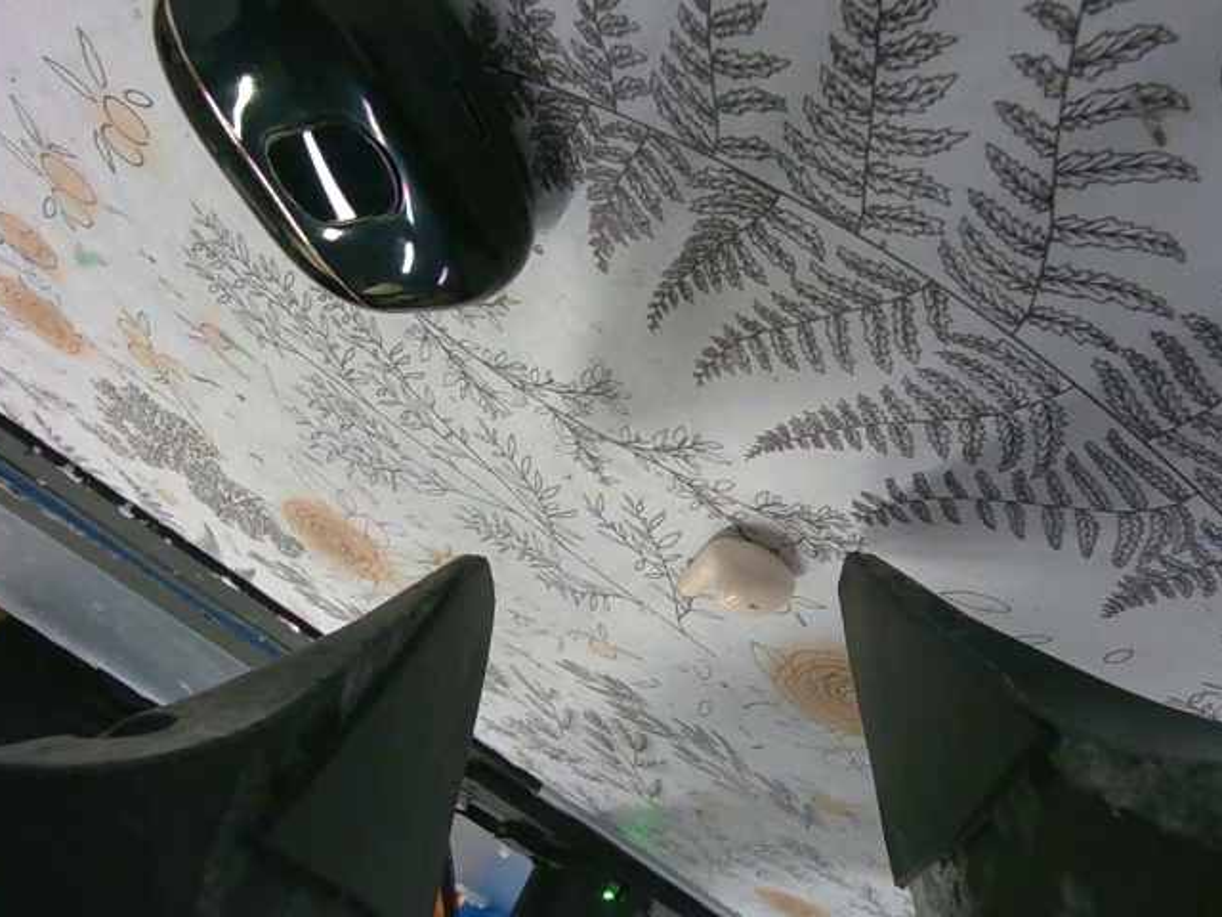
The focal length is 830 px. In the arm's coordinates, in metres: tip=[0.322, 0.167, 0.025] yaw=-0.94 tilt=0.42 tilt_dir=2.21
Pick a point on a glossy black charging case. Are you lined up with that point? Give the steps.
Glossy black charging case: pixel (344, 113)
Going straight down, the gripper lands at: (710, 484)
Offset right in the picture ≈ -0.041 m
Offset up in the picture ≈ 0.078 m
Picture right, in the arm's axes = (cos(yaw), sin(yaw)) = (cos(-0.94), sin(-0.94)) = (0.590, -0.808)
Picture up, in the arm's axes = (-sin(yaw), cos(yaw)) = (0.808, 0.590)
Move = offset right × picture right + offset up × picture up = -0.041 × (0.590, -0.808) + 0.078 × (0.808, 0.590) = (0.039, 0.079) m
Target = tip + move = (0.322, 0.167) + (0.039, 0.079) = (0.361, 0.246) m
Distance to move = √(0.039² + 0.079²) = 0.088 m
Lined up (within 0.02 m)? 0.088 ≥ 0.02, so no
